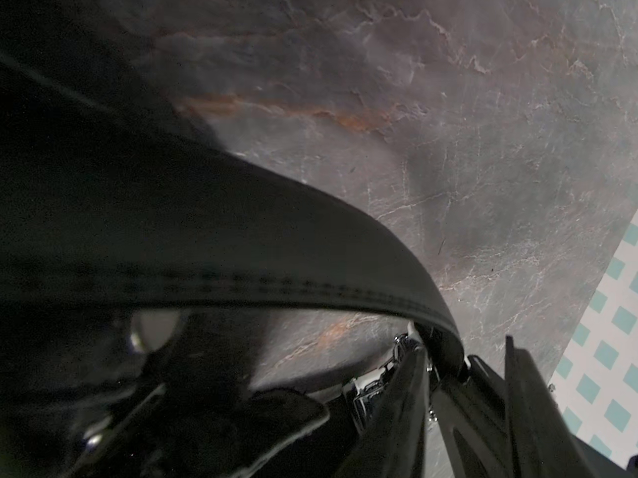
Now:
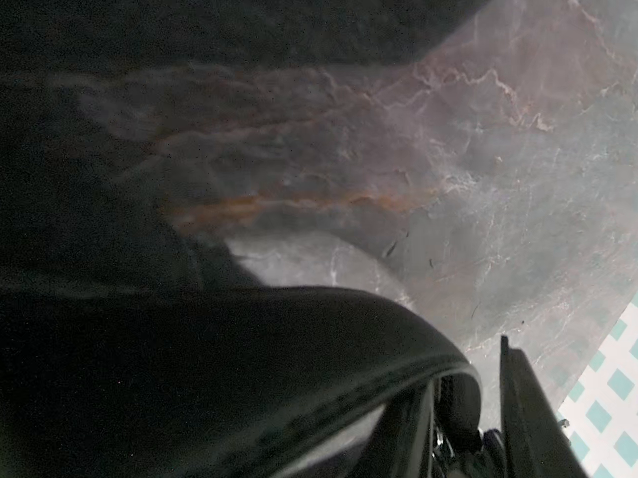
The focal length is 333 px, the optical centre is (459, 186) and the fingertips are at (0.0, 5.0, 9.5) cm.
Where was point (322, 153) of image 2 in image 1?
[285, 65]
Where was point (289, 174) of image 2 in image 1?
[260, 81]
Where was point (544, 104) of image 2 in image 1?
[478, 48]
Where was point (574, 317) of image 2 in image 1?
[547, 276]
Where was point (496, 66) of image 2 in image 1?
[428, 7]
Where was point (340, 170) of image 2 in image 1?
[301, 84]
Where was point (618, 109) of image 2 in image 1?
[551, 61]
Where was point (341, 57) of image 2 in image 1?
out of view
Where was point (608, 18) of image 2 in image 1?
out of view
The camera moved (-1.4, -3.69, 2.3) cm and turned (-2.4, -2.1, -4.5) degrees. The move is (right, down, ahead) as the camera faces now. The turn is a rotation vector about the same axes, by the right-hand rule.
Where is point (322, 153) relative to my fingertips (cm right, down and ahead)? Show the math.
In image 1: (285, 65)
Lens distortion: small
Without the rotation = (285, 65) rotated by (2.4, 2.1, 4.5) degrees = (308, 38)
Disparity in y = 38 - 153 = -115 px
Pixels from centre = 38 - 186 = -148 px
Depth = (focal length * move down - pixels from centre * move ahead) / disparity = (333 * (-3.69) - (-148) * 2.3) / (-115) = (-1228.77 - (-340.4)) / (-115) = -888.37 / (-115) = 7.7 cm
Right of the camera = (x - centre x) * depth / focal length = (322 - 459) * 7.7 / 333 = -3.2 cm
Down from the camera = (y - centre y) * depth / focal length = (153 - 186) * 7.7 / 333 = -0.8 cm
Offset = (right, down, depth) - fingertips = (-3.2, -0.8, 7.7) - (0.0, 5.0, 9.5) = (-3.2, -5.8, -1.8) cm
Would the fingertips close on that exact spot? no
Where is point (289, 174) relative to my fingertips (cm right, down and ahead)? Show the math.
In image 1: (260, 81)
Lens distortion: small
Without the rotation = (260, 81) rotated by (2.4, 2.1, 4.5) degrees = (283, 53)
Disparity in y = 53 - 174 = -121 px
Pixels from centre = 53 - 186 = -133 px
Depth = (focal length * move down - pixels from centre * move ahead) / disparity = (333 * (-3.69) - (-133) * 2.3) / (-121) = (-1228.77 - (-305.9)) / (-121) = -922.87 / (-121) = 7.6 cm
Right of the camera = (x - centre x) * depth / focal length = (289 - 459) * 7.6 / 333 = -3.9 cm
Down from the camera = (y - centre y) * depth / focal length = (174 - 186) * 7.6 / 333 = -0.3 cm
Offset = (right, down, depth) - fingertips = (-3.9, -0.3, 7.6) - (0.0, 5.0, 9.5) = (-3.9, -5.3, -1.9) cm
Would the fingertips close on that exact spot? no
